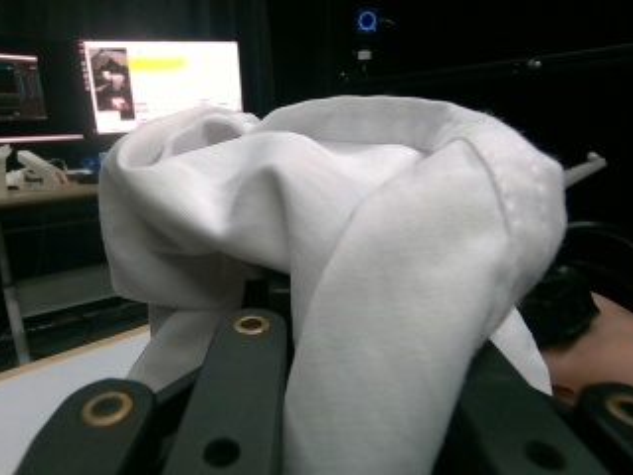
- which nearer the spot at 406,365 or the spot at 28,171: spot at 406,365
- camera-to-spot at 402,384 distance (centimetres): 6.1
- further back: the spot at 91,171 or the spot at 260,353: spot at 91,171
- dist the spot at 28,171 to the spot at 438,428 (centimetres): 163.2
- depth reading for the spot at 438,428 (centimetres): 6.2
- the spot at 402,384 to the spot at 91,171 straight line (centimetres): 168.2
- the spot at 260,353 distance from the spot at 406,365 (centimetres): 2.4
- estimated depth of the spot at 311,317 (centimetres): 6.7
